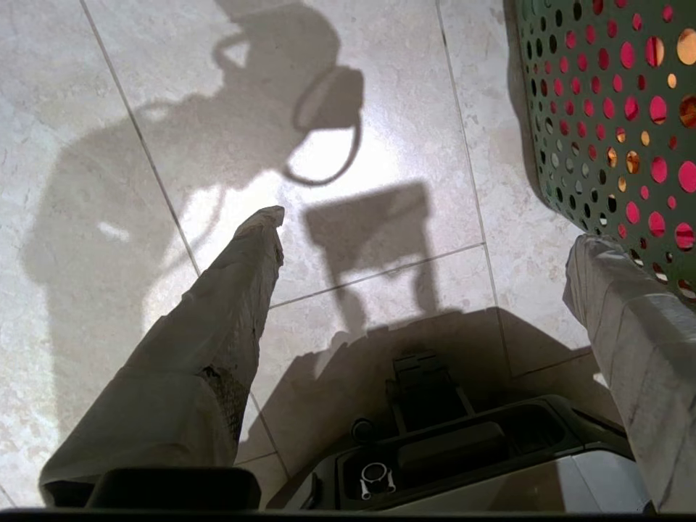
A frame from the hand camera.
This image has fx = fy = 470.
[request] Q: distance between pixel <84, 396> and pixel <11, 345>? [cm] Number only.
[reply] 10.6
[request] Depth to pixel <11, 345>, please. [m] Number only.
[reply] 0.609
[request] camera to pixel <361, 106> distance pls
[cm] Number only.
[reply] 57.2
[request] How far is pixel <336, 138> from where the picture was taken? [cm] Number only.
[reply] 57.9
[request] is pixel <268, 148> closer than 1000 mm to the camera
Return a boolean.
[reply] true
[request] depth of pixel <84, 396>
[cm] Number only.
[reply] 63.5
